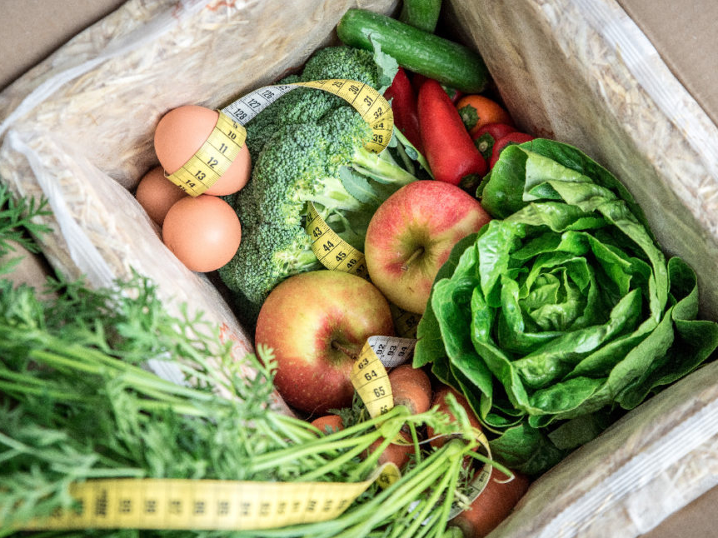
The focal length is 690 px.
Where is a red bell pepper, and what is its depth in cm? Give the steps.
Pixel: (448, 139)
Edge pixels: (424, 82), (470, 191)
Size in pixels = √((470 - 424)² + (191 - 82)²) = 118 px
Actual size ≈ 8.0 cm
Distance from the camera = focal length · actual size / size in pixels = 690 · 8.0 / 118 = 46.8 cm
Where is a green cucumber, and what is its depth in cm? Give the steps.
Pixel: (416, 49)
Edge pixels: (342, 18), (487, 80)
Size in pixels = √((487 - 342)² + (80 - 18)²) = 158 px
Actual size ≈ 10.6 cm
Distance from the camera = focal length · actual size / size in pixels = 690 · 10.6 / 158 = 46.3 cm
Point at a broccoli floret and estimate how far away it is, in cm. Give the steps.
Pixel: (306, 175)
Edge pixels: (245, 318), (365, 52)
Size in pixels = √((365 - 245)² + (318 - 52)²) = 292 px
Actual size ≈ 18.1 cm
Distance from the camera = focal length · actual size / size in pixels = 690 · 18.1 / 292 = 42.8 cm
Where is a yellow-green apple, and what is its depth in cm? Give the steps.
Pixel: (320, 336)
Edge pixels: (294, 407), (342, 272)
Size in pixels = √((342 - 294)² + (407 - 272)²) = 143 px
Actual size ≈ 8.8 cm
Distance from the camera = focal length · actual size / size in pixels = 690 · 8.8 / 143 = 42.5 cm
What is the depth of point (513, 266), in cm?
39.4
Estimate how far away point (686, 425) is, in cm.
32.9
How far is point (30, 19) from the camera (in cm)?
36.2
